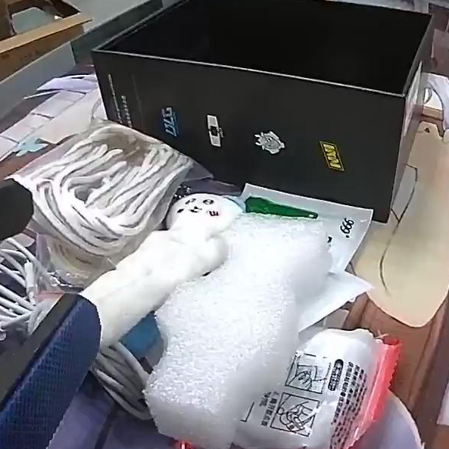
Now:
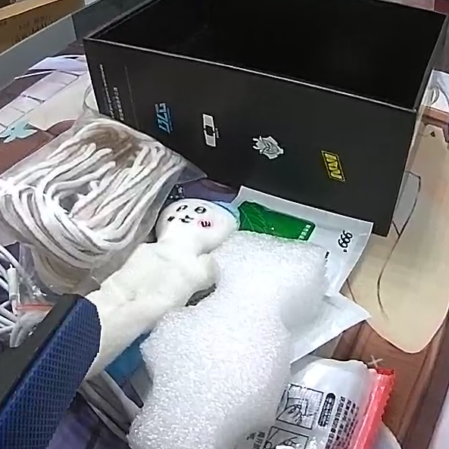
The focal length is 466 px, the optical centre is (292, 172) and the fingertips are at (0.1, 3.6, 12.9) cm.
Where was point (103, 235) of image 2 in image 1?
[118, 221]
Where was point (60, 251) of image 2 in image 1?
[77, 238]
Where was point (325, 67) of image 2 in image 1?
[320, 66]
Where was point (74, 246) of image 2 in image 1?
[90, 233]
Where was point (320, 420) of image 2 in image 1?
[330, 385]
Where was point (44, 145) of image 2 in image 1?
[56, 149]
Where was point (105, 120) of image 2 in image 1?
[115, 125]
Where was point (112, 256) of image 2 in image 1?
[126, 242]
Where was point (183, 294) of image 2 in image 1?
[195, 269]
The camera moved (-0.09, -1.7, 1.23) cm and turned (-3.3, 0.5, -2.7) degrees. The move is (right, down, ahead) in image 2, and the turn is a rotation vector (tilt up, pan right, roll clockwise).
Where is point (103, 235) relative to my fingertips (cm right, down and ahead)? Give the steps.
In image 1: (118, 221)
Lens distortion: significant, but it mostly cancels in the depth
With the camera's turn undone = (118, 221) rotated by (3.3, -0.5, 2.7) degrees = (113, 186)
Disparity in y = 186 - 235 = -49 px
Pixels from centre = 186 - 172 = 14 px
Depth = (focal length · move down - pixels from centre · move ahead) / disparity = (466 · (-1.7) - 14 · 1.23) / (-49) = (-792.2 - 17.22) / (-49) = -809.42 / (-49) = 16.5 cm
Right of the camera ≈ -7.2 cm
Down from the camera ≈ 2.4 cm
From the fingertips = (right, down, depth) - fingertips = (-7.2, 2.4, 16.5) - (0.1, 3.6, 12.9) = (-7.3, -1.2, 3.6) cm
Between the fingers? no
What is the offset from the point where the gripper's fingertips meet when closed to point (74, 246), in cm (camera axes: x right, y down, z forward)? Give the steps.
In image 1: (90, 233)
Lens distortion: significant, but it mostly cancels in the depth
With the camera's turn undone = (90, 233) rotated by (3.3, -0.5, 2.7) degrees = (84, 196)
Disparity in y = 196 - 246 = -50 px
Pixels from centre = 196 - 172 = 24 px
Depth = (focal length · move down - pixels from centre · move ahead) / disparity = (466 · (-1.7) - 24 · 1.23) / (-50) = (-792.2 - 29.52) / (-50) = -821.72 / (-50) = 16.4 cm
Right of the camera ≈ -8.4 cm
Down from the camera ≈ 2.9 cm
From the fingertips = (right, down, depth) - fingertips = (-8.4, 2.9, 16.4) - (0.1, 3.6, 12.9) = (-8.5, -0.7, 3.5) cm
Between the fingers? no
